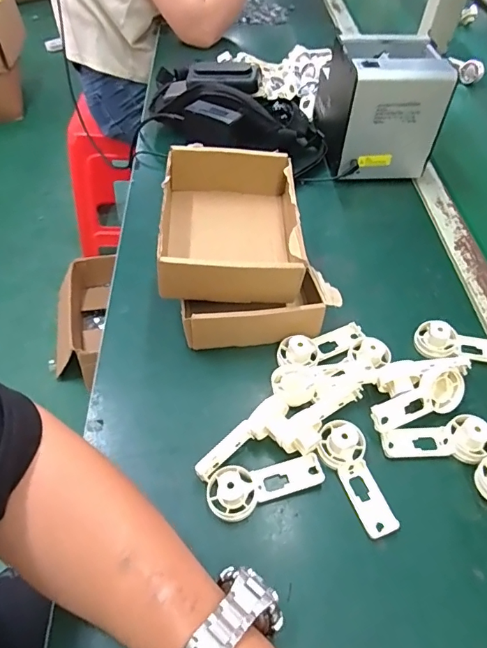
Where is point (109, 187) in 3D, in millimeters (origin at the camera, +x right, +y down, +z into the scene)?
(-393, -401, 1332)

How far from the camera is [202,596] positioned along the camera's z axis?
272 millimetres

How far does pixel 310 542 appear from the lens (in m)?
0.345

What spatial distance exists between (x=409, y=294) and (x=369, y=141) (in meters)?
0.221

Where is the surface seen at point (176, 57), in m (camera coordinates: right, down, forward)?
(-0.143, -0.572, 0.971)

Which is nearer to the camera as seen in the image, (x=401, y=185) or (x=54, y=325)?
(x=401, y=185)

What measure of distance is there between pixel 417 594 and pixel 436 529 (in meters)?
0.051

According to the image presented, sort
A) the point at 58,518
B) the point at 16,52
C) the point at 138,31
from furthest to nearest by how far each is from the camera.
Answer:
1. the point at 16,52
2. the point at 138,31
3. the point at 58,518

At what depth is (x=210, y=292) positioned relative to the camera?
41.6cm

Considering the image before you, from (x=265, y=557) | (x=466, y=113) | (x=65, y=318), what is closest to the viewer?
(x=265, y=557)

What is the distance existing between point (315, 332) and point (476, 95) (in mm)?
738

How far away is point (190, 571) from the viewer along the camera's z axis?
0.282 meters

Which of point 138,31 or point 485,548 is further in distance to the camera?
point 138,31

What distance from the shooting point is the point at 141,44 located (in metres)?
1.026

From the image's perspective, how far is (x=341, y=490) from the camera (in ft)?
1.207

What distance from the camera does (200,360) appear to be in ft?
1.478

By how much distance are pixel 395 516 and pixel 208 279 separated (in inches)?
9.74

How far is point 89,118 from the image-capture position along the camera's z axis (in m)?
1.186

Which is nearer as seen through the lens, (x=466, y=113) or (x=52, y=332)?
(x=466, y=113)

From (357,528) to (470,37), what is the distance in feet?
4.283

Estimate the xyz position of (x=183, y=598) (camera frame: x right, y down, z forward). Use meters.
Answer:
(-0.036, 0.163, 0.268)

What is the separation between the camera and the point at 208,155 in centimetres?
48.3

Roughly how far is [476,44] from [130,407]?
4.267ft
